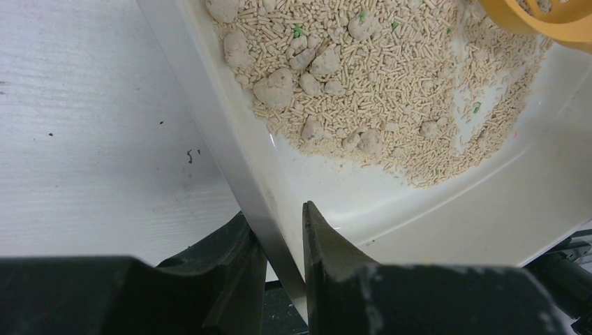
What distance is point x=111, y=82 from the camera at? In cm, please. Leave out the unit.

13.6

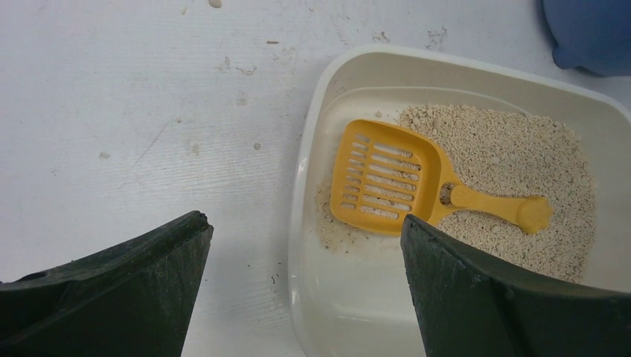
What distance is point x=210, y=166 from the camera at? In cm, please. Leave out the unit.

30.6

